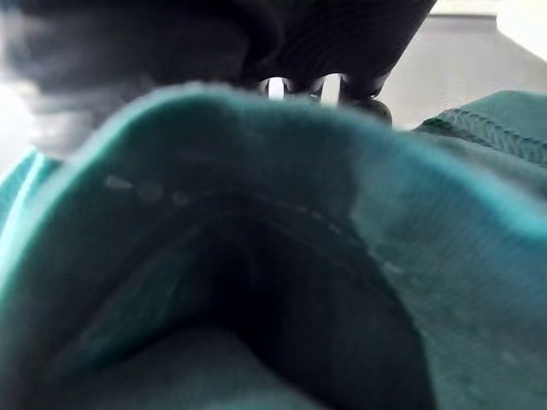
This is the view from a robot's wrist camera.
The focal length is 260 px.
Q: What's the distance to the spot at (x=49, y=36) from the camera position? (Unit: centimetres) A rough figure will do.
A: 6 cm
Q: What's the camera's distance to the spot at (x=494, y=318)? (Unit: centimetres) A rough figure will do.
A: 5 cm
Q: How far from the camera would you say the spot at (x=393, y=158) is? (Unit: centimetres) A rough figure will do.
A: 6 cm
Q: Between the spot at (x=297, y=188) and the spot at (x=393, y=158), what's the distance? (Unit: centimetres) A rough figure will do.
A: 2 cm
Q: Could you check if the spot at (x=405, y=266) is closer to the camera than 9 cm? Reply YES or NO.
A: YES
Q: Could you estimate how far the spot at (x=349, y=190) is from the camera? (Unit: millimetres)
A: 60 mm
